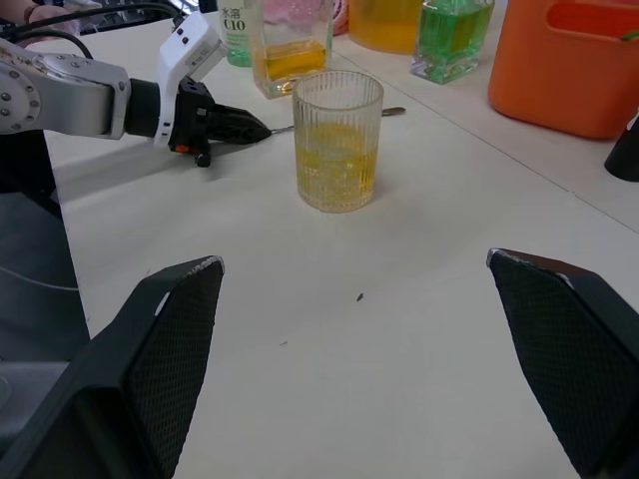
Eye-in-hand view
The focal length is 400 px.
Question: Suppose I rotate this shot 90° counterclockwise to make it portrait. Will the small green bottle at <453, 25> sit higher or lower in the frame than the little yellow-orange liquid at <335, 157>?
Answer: higher

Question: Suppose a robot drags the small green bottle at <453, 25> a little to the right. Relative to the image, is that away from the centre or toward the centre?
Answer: away from the centre

